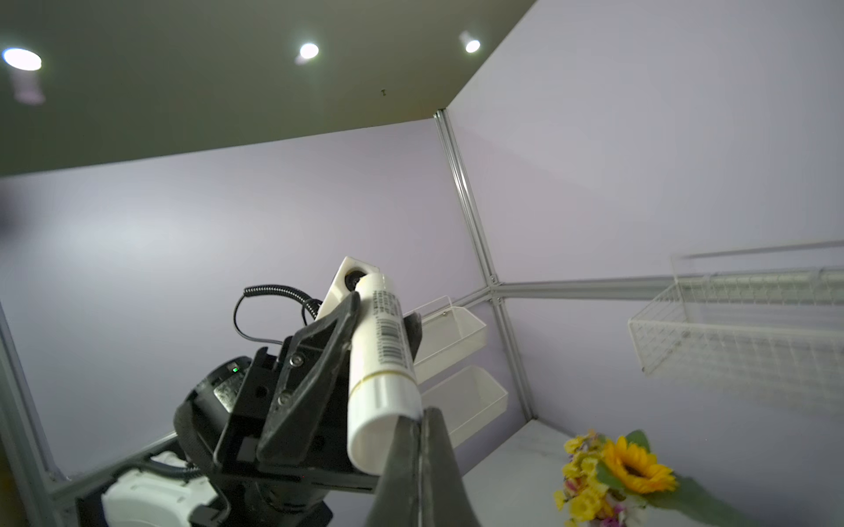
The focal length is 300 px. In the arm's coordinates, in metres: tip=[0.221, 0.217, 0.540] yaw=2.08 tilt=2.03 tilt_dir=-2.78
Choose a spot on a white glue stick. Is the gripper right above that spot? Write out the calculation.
White glue stick: at (385, 398)
Going straight down, the gripper lands at: (418, 426)
Offset right in the picture ≈ -0.007 m
Offset up in the picture ≈ -0.004 m
Picture right, in the arm's axes = (cos(yaw), sin(yaw)) = (cos(2.08), sin(2.08)) = (-0.487, 0.873)
Picture up, in the arm's axes = (-sin(yaw), cos(yaw)) = (-0.873, -0.487)
Move = offset right × picture right + offset up × picture up = -0.007 × (-0.487, 0.873) + (-0.004) × (-0.873, -0.487) = (0.007, -0.004) m
Target = tip + move = (0.221, 0.217) + (0.007, -0.004) = (0.228, 0.213) m
Length of the move = √(0.007² + (-0.004)²) = 0.008 m
Lined up (within 0.02 m)? 0.008 < 0.02, so yes
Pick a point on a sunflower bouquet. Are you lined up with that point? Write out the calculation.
Sunflower bouquet: at (616, 481)
Going straight down, the gripper lands at: (418, 426)
Offset right in the picture ≈ 0.167 m
Offset up in the picture ≈ 0.250 m (as if seen from straight overhead; perspective puts the point's pixel below the landing spot)
Picture right, in the arm's axes = (cos(yaw), sin(yaw)) = (cos(2.08), sin(2.08)) = (-0.487, 0.873)
Picture up, in the arm's axes = (-sin(yaw), cos(yaw)) = (-0.873, -0.487)
Move = offset right × picture right + offset up × picture up = 0.167 × (-0.487, 0.873) + 0.250 × (-0.873, -0.487) = (-0.300, 0.024) m
Target = tip + move = (0.221, 0.217) + (-0.300, 0.024) = (-0.079, 0.241) m
Length of the move = √((-0.300)² + 0.024²) = 0.301 m
Lined up (within 0.02 m)? 0.301 ≥ 0.02, so no
